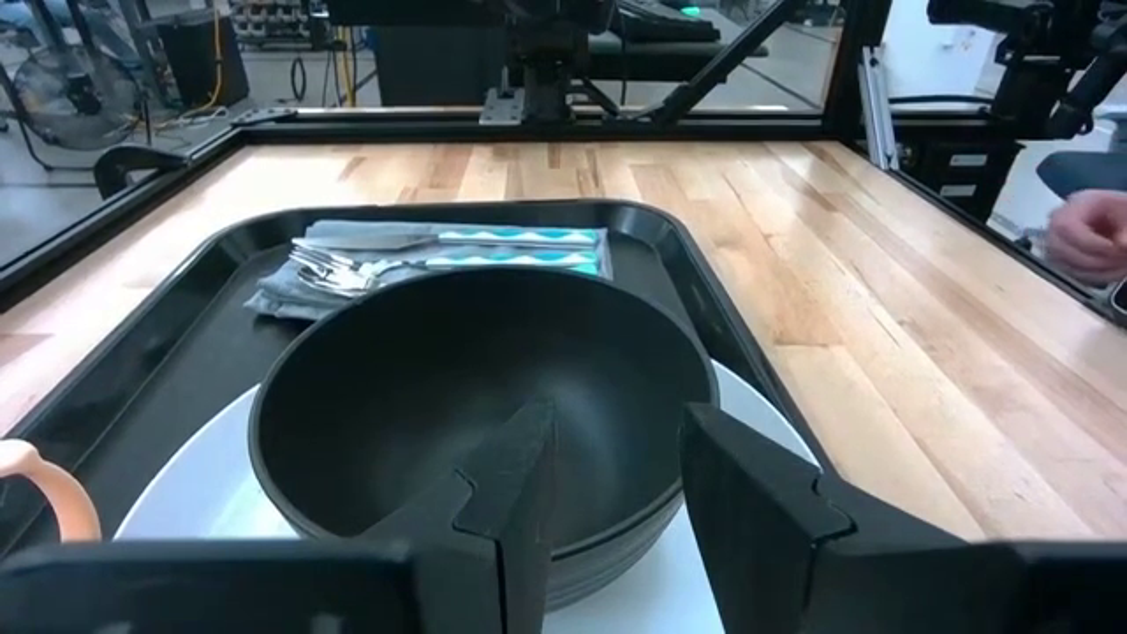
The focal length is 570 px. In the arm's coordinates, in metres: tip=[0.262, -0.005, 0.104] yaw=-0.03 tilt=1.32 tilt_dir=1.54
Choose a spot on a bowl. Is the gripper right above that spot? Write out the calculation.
Bowl: pixel (476, 405)
Where the gripper would land: below the picture
Offset right in the picture ≈ -0.051 m
Offset up in the picture ≈ 0.116 m
Picture right, in the arm's axes = (cos(yaw), sin(yaw)) = (cos(-0.03), sin(-0.03)) = (1.000, -0.030)
Picture up, in the arm's axes = (-sin(yaw), cos(yaw)) = (0.030, 1.000)
Move = offset right × picture right + offset up × picture up = -0.051 × (1.000, -0.030) + 0.116 × (0.030, 1.000) = (-0.048, 0.118) m
Goal = tip + move = (0.262, -0.005) + (-0.048, 0.118) = (0.214, 0.113) m
Length of the move = √((-0.048)² + 0.118²) = 0.127 m
Lined up (within 0.02 m)? 0.127 ≥ 0.02, so no
